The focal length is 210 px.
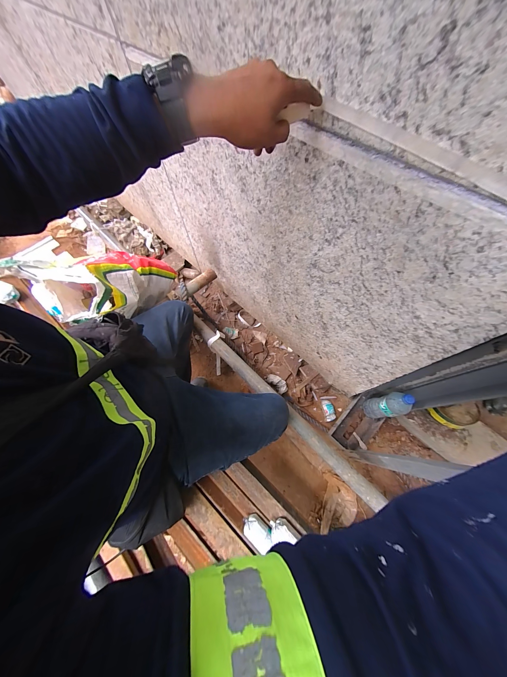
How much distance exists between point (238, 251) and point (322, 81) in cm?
50.8

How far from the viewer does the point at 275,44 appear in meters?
0.306

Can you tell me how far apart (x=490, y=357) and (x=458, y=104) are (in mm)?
521

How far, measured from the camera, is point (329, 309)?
24.91 inches

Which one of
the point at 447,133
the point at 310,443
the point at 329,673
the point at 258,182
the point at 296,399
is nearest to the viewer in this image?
the point at 329,673

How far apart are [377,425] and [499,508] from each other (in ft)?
2.972

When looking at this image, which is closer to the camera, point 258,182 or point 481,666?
point 481,666

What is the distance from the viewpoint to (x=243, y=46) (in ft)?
1.098

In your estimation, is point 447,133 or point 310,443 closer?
point 447,133

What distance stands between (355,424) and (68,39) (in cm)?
166.7

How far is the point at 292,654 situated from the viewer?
3.40 inches

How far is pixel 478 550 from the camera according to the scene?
11.2 centimetres

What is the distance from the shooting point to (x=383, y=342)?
559 mm

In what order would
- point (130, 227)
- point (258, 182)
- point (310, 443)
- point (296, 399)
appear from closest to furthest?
point (258, 182) < point (310, 443) < point (296, 399) < point (130, 227)

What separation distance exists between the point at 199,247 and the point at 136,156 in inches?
31.06

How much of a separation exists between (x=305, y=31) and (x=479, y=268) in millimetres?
394

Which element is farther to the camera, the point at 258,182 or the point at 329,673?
the point at 258,182

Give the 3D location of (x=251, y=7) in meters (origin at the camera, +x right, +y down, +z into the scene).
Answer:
(-0.002, -0.459, 0.297)

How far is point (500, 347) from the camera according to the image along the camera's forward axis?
1.485ft

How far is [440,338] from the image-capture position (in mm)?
433

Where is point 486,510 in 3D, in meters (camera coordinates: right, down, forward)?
(0.137, 0.101, 0.126)

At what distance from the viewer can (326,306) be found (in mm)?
630

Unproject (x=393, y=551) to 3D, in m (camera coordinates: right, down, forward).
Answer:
(0.078, 0.119, 0.119)
